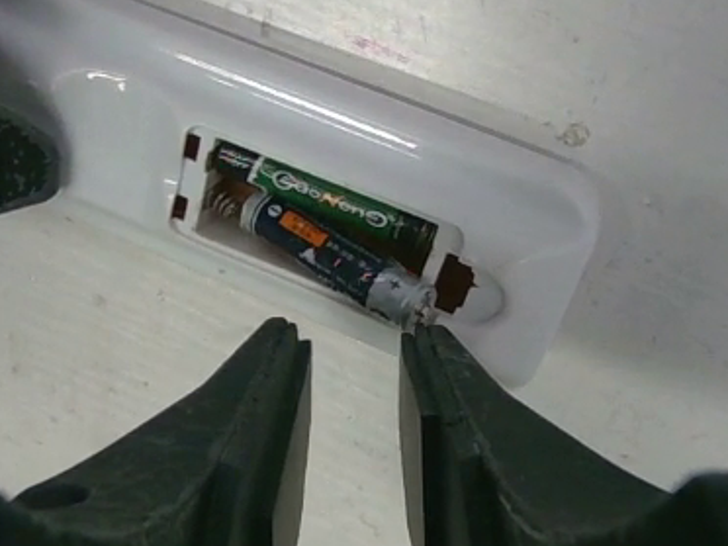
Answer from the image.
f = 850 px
The surface at [220, 179] vs the surface at [276, 390]: is the first one farther from the camera?
yes
Checking: how far is the surface at [601, 409] from my camera right now in cm? Digits only.
18.7
Is the surface at [200, 85] more distant from the camera than 30 cm?
no
Q: distance between the surface at [386, 296] and the surface at [601, 409] in cm? Digits only.
6.1
Tell me the distance between the surface at [276, 390] and the surface at [220, 179]. Report lengths in cm. Digits only.
6.6
What's the distance to the surface at [386, 296] from the camera position in cm? Digits only.
15.9
